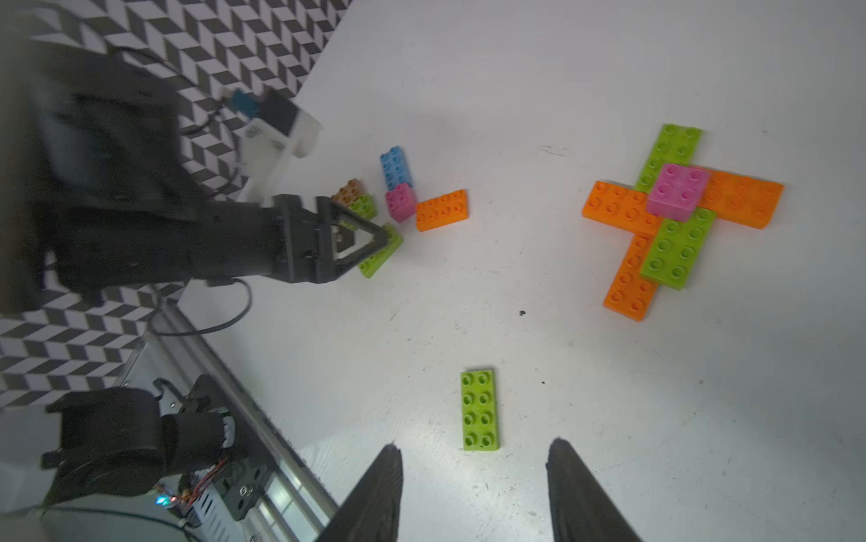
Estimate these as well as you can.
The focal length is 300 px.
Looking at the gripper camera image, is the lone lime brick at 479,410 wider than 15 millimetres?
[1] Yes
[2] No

[1] Yes

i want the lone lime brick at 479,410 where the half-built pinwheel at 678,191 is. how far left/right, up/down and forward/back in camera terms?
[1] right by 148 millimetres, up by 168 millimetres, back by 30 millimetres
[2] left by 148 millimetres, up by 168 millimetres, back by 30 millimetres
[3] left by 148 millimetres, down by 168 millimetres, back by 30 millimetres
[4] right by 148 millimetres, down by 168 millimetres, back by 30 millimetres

[1] right by 148 millimetres, up by 168 millimetres, back by 30 millimetres

